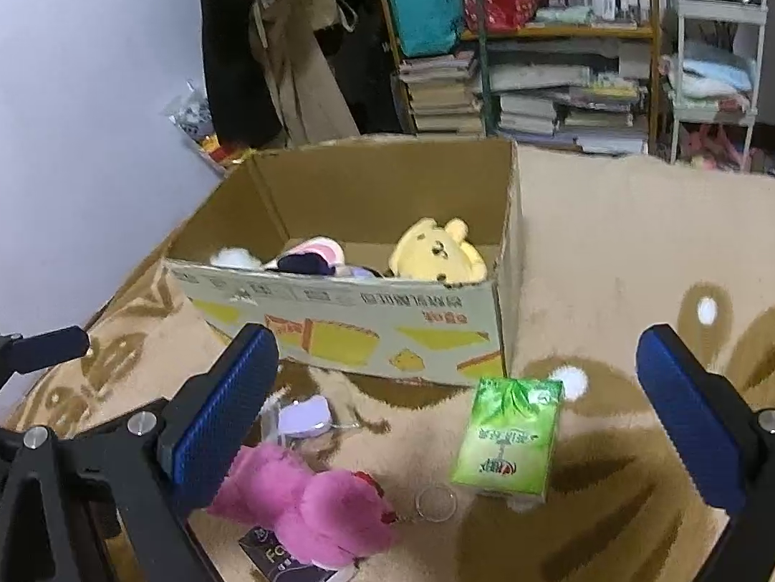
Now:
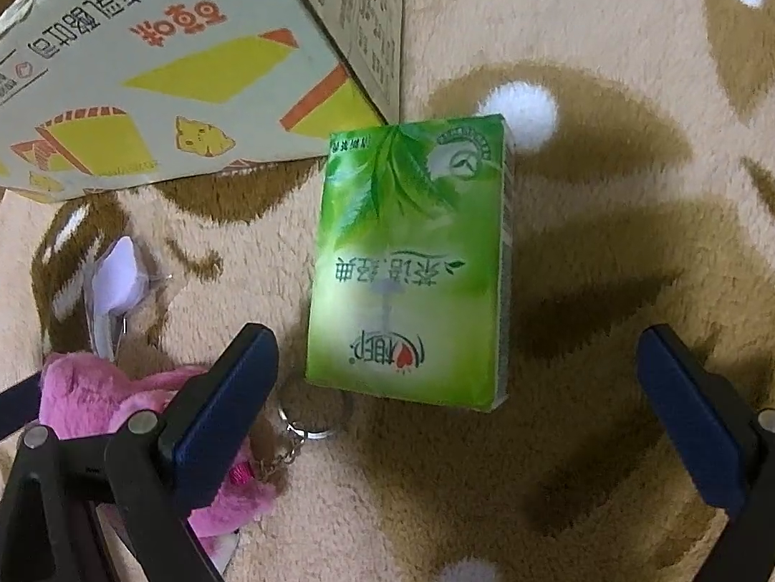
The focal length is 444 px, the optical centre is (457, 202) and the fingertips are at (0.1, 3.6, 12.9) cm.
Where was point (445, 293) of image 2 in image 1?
[529, 447]
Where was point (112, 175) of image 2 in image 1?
[321, 358]
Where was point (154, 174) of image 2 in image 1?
[351, 367]
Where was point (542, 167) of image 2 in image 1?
[574, 407]
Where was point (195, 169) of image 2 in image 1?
[385, 374]
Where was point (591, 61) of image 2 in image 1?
[609, 359]
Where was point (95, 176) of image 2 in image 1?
[308, 354]
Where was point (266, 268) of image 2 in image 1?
[420, 434]
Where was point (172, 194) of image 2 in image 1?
[356, 382]
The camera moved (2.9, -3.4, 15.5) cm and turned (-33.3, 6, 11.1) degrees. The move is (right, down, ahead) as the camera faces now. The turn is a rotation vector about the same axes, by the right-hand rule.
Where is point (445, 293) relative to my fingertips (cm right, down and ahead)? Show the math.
In image 1: (529, 447)
Lens distortion: too large to triangulate
Depth by eye ≈ 10.3 cm
Right of the camera = (x - centre x) * depth / focal length = (445 - 457) * 10.3 / 444 = -0.3 cm
Down from the camera = (y - centre y) * depth / focal length = (293 - 202) * 10.3 / 444 = 2.1 cm
From the fingertips = (right, down, depth) - fingertips = (-0.3, 2.1, 10.3) - (0.1, 3.6, 12.9) = (-0.4, -1.5, -2.6) cm
Between the fingers? no
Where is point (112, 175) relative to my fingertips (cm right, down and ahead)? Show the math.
In image 1: (321, 358)
Lens distortion: too large to triangulate
Depth by eye ≈ 15.5 cm
Right of the camera ≈ -15.6 cm
Down from the camera ≈ -1.2 cm
From the fingertips = (right, down, depth) - fingertips = (-15.6, -1.2, 15.5) - (0.1, 3.6, 12.9) = (-15.7, -4.8, 2.6) cm
Between the fingers? no
